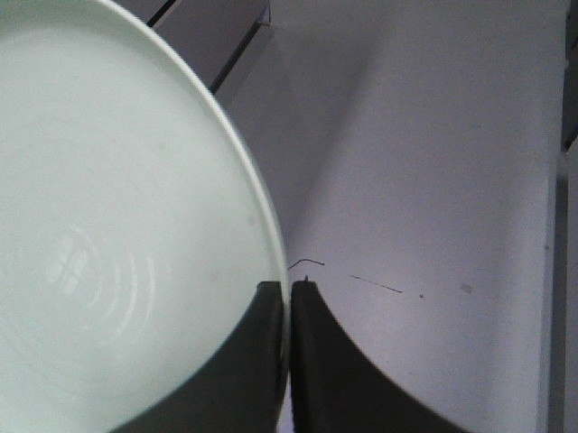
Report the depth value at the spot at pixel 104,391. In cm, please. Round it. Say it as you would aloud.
sixteen centimetres
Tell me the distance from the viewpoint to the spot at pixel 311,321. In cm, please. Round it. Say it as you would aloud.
nine centimetres
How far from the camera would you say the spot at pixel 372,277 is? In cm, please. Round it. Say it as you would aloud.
one hundred twenty-six centimetres
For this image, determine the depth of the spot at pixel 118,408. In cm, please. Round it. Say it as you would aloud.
sixteen centimetres
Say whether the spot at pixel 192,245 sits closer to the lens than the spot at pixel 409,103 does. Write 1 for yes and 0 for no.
1
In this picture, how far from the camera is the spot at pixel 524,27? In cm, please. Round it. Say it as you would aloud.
one hundred ninety-three centimetres
